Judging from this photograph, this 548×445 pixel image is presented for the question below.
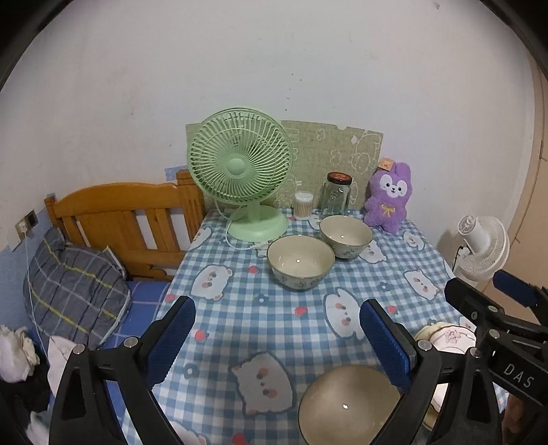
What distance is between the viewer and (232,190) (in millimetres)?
413

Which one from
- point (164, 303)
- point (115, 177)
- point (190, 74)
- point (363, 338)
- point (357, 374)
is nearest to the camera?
point (357, 374)

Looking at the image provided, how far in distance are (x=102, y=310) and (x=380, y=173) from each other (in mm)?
1069

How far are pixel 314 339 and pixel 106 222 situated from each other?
0.873 meters

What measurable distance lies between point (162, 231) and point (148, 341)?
0.737 m

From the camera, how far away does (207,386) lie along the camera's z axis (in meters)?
0.240

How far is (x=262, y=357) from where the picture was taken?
11.38 inches

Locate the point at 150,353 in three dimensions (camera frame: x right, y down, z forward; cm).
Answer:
(-4.8, 4.3, 6.1)

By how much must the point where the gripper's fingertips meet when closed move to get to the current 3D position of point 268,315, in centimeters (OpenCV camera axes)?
(-1.4, 9.9, 22.5)

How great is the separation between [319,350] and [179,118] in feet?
2.185

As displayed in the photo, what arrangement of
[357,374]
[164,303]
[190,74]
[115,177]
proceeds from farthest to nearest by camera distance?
[115,177] → [190,74] → [164,303] → [357,374]

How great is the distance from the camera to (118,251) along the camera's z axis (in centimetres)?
74.9

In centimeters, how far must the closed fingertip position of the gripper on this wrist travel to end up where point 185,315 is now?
5.8

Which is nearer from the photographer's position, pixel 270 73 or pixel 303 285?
pixel 303 285

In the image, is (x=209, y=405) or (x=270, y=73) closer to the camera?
(x=209, y=405)

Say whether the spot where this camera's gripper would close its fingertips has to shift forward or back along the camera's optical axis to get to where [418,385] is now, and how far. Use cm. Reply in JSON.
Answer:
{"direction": "back", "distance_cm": 8.6}

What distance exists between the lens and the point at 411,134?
1.701 ft

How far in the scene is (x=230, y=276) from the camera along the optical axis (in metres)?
0.429

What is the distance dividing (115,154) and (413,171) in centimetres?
104.2

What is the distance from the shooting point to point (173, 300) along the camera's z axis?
36.7cm

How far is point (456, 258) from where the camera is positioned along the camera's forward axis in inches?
24.16

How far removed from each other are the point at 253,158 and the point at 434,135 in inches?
25.07

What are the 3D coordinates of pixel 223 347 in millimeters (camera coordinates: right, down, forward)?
(-84, 173, 298)

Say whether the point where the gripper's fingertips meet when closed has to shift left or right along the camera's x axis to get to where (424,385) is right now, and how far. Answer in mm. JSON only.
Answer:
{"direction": "right", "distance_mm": 49}

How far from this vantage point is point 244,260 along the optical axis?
0.473 meters

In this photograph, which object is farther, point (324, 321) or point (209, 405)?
point (324, 321)

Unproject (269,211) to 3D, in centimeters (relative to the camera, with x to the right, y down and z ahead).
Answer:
(-2.0, -8.3, 61.7)
